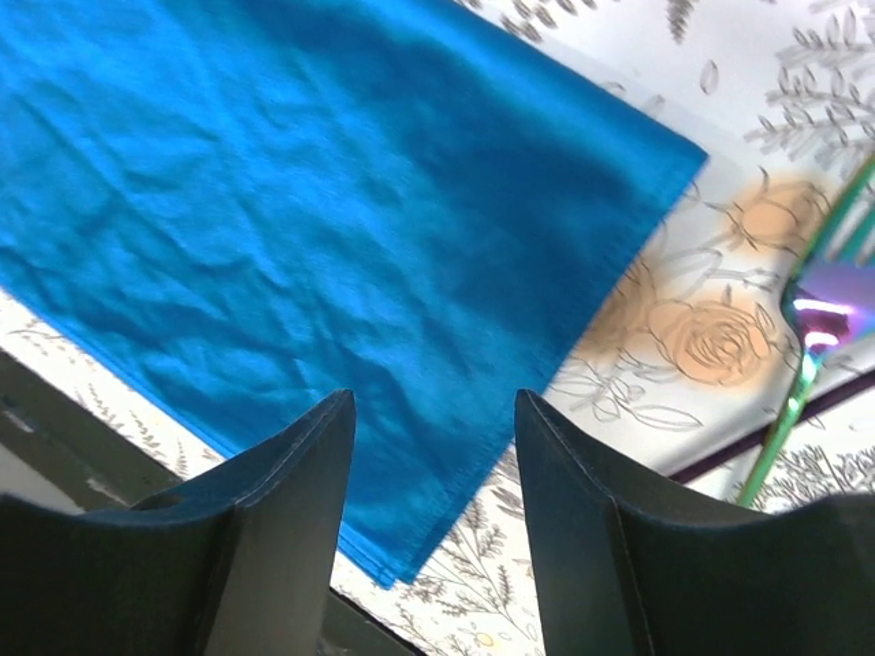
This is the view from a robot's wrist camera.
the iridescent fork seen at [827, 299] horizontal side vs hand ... right
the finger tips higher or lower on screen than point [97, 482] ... higher
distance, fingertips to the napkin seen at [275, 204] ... 107mm
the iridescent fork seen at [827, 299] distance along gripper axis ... 13mm
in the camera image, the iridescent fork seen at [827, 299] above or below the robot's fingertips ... above
